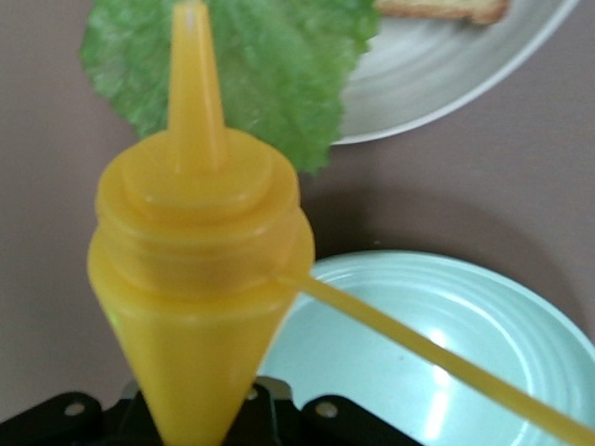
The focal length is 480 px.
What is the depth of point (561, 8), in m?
0.16
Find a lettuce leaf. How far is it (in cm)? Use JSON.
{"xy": [244, 1], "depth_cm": 16.8}
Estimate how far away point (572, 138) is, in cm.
19.9
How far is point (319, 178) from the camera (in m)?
0.23
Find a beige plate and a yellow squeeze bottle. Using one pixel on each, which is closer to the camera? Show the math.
Beige plate: at (492, 59), depth ≈ 17.6 cm
Yellow squeeze bottle: at (197, 270), depth ≈ 9.2 cm
Comparison: 9.2 < 17.6
Closer to the camera: yellow squeeze bottle
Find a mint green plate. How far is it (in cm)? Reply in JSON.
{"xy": [499, 338], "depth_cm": 22.7}
